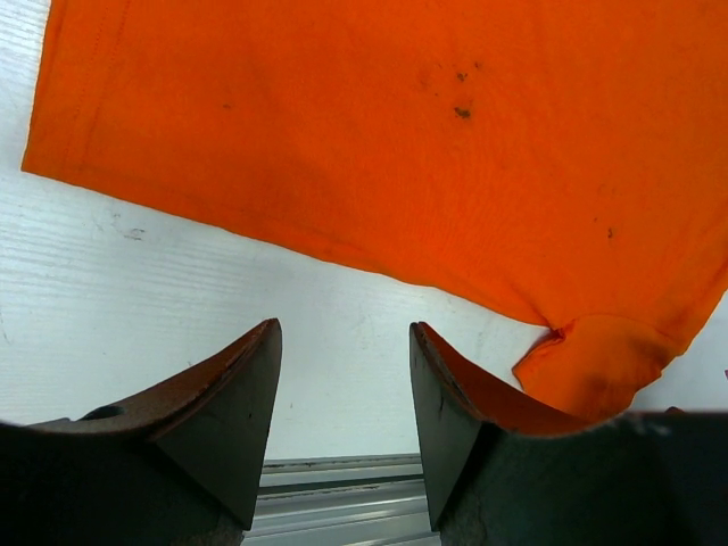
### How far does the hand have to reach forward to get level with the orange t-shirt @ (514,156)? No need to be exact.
Estimated 7 in.

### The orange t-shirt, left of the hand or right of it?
I'm going with right.

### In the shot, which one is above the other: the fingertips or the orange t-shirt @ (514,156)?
In the shot, the orange t-shirt @ (514,156) is above the fingertips.

